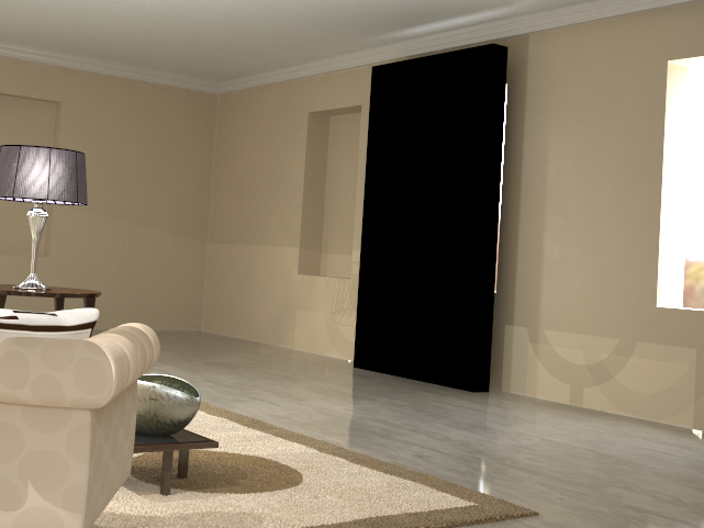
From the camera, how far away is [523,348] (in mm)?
6058

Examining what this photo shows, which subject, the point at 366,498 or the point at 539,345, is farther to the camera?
the point at 539,345

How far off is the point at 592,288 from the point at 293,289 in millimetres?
2959

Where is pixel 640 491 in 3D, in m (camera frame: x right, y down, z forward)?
(1.02, 0.80, 3.56)

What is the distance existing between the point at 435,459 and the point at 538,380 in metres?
2.26

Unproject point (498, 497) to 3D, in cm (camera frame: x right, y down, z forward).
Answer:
(48, 77, 328)

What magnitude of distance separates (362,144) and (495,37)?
149cm

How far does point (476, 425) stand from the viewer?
475 centimetres

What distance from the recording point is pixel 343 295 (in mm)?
7473

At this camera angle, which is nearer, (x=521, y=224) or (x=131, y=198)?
(x=521, y=224)

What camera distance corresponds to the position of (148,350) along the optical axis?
2.29 m

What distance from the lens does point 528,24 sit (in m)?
6.07

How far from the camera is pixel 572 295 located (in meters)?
5.78

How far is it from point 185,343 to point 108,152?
1919 mm

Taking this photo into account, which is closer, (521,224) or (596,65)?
(596,65)

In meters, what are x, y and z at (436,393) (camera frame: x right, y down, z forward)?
(0.49, 0.76, 5.82)

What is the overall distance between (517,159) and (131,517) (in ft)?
13.5

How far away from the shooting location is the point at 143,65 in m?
8.49

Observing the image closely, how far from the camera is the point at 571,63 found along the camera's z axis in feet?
19.2

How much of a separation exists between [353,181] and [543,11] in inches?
92.0

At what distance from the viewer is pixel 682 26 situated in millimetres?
5279

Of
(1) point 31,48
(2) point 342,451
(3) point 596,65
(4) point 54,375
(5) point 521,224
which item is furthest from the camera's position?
(1) point 31,48

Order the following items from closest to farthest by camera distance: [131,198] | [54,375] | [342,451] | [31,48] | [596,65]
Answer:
[54,375]
[342,451]
[596,65]
[31,48]
[131,198]
